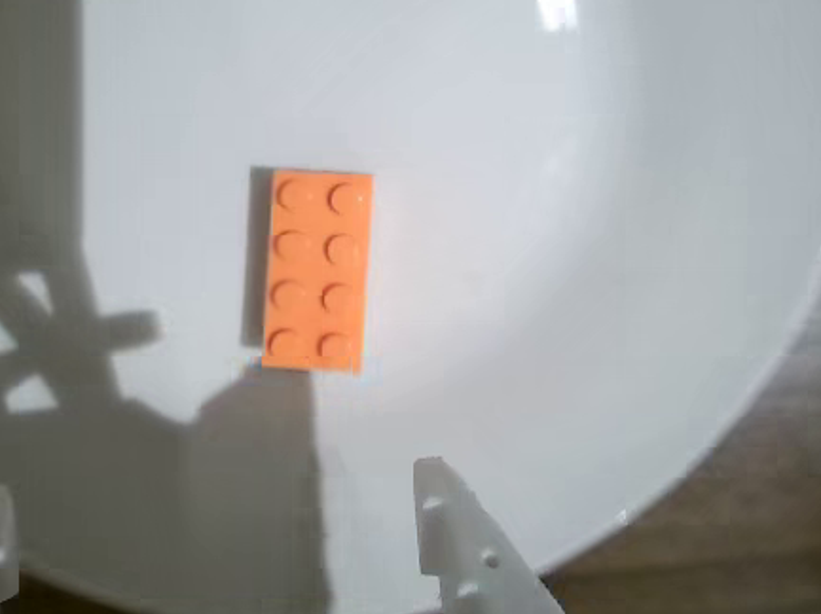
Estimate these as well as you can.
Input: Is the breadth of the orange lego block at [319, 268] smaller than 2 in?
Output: Yes
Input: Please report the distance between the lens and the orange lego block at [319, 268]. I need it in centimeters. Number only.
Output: 12.2
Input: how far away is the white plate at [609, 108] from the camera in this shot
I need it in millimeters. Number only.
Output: 126
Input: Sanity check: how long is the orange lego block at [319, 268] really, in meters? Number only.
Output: 0.036
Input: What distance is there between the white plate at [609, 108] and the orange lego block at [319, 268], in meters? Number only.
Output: 0.063
